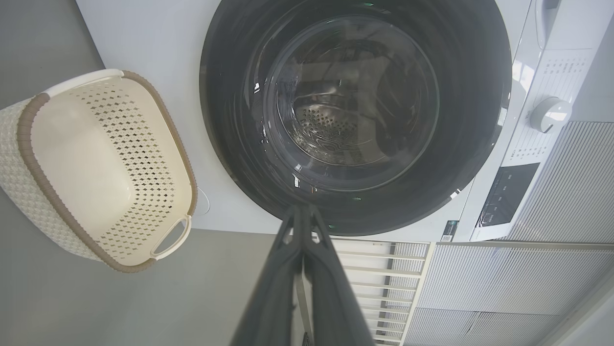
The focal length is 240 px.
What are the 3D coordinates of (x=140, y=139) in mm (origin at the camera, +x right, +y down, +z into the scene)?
(-299, -60, 423)

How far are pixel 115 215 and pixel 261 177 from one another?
29.7 centimetres

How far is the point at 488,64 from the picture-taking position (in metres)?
0.290

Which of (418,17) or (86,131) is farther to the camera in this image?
(86,131)

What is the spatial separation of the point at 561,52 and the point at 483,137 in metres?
0.153

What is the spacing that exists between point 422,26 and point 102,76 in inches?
16.36

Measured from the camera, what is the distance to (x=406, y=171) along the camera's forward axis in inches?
16.08

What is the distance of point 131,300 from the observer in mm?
494

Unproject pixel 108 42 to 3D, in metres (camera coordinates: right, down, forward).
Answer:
(-0.321, -0.211, 0.370)

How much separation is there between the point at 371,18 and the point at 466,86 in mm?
156

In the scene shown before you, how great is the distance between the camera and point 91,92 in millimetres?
341

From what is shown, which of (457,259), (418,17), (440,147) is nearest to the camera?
(418,17)

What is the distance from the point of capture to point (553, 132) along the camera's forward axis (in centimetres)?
35.0

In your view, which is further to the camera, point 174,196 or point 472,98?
point 174,196

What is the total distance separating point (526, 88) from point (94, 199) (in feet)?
2.392

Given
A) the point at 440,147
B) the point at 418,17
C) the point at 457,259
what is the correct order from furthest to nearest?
the point at 457,259 > the point at 440,147 > the point at 418,17

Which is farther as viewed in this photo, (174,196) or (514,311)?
(514,311)

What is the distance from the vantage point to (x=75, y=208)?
1.287 feet

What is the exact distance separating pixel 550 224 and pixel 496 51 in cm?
60.6

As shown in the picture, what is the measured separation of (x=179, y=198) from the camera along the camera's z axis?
0.475 meters

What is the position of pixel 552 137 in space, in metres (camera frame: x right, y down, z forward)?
(0.402, -0.058, 0.373)

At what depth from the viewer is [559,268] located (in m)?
0.698

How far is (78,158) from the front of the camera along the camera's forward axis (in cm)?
39.7
